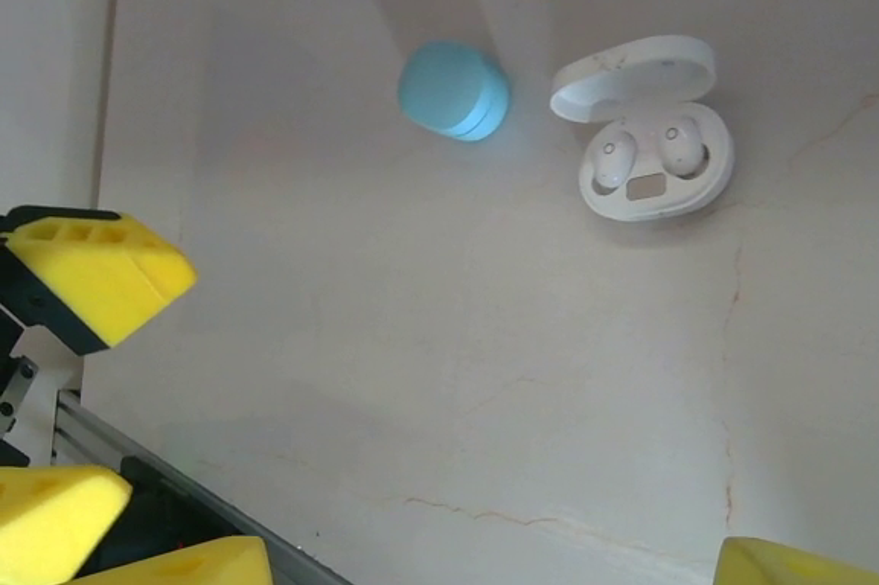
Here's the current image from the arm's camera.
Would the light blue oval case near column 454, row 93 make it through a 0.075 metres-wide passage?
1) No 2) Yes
2) Yes
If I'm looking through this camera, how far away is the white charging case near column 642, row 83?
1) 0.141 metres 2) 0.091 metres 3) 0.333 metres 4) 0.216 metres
4) 0.216 metres
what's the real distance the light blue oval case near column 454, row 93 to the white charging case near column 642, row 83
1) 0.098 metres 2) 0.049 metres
1) 0.098 metres
